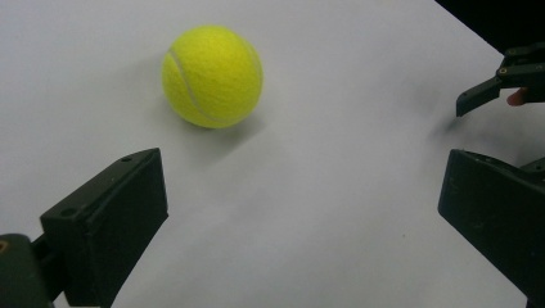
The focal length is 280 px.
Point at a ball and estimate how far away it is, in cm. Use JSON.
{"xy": [212, 76], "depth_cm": 16.1}
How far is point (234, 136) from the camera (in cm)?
21.4
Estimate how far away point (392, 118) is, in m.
0.276
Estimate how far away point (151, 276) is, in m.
0.159
